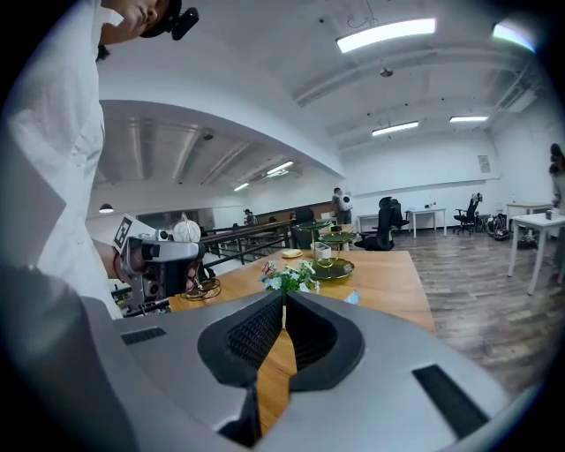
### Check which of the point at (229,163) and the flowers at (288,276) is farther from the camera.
the point at (229,163)

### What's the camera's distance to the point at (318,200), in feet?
17.6 feet

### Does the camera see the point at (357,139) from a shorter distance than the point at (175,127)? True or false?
false

